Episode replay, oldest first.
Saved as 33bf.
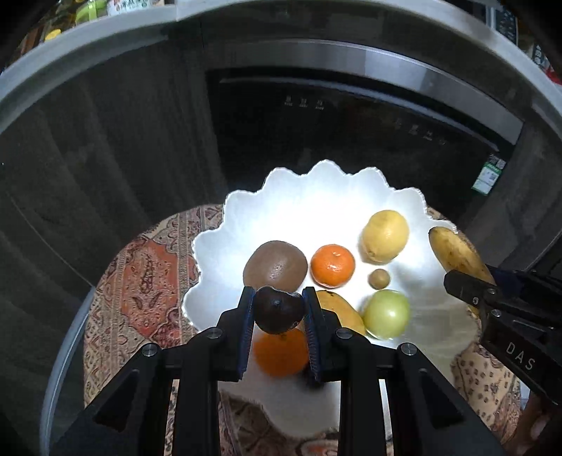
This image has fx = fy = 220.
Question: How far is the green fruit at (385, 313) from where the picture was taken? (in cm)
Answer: 16.2

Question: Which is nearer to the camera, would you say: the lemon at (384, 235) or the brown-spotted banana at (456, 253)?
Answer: brown-spotted banana

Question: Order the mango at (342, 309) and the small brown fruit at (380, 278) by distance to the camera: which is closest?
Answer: mango

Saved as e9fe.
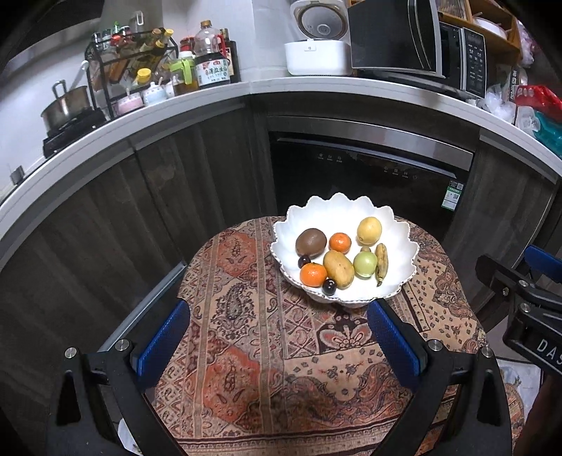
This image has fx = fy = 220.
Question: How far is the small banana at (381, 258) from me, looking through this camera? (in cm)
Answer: 37.5

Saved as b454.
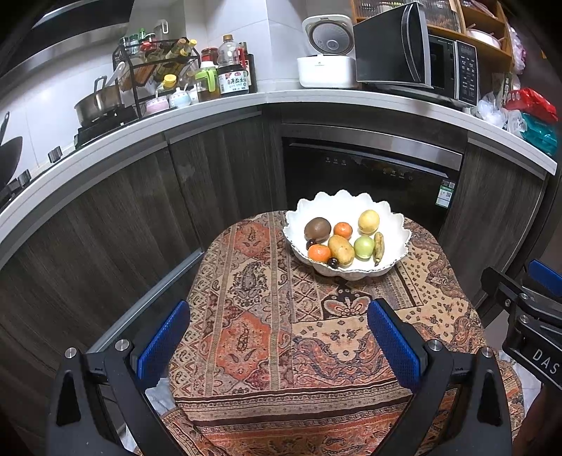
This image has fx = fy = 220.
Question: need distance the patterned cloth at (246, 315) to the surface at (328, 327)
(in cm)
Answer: 14.9

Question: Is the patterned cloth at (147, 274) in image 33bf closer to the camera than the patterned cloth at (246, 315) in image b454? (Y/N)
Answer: Y

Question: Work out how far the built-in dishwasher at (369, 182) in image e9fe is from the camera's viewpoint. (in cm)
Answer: 55.4

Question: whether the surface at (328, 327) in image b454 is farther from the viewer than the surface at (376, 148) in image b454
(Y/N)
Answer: N

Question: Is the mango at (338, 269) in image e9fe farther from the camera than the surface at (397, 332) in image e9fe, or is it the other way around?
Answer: mango at (338, 269) in image e9fe

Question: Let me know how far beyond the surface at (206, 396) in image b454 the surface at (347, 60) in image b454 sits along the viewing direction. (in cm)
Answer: 33.2

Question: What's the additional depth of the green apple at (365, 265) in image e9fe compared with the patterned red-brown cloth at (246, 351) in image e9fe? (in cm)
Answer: 5.6

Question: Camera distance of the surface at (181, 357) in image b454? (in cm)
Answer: 30.5

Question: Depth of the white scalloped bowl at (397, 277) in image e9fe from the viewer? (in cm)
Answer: 34.3

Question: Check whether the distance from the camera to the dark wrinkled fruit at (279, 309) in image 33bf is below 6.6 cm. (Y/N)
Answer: N

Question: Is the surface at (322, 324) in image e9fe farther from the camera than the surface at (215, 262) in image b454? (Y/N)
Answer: N

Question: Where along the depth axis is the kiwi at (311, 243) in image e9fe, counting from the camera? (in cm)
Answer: 41.1

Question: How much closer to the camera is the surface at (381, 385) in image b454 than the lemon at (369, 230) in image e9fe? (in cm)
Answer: 17.5

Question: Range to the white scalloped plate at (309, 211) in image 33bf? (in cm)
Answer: 25.9

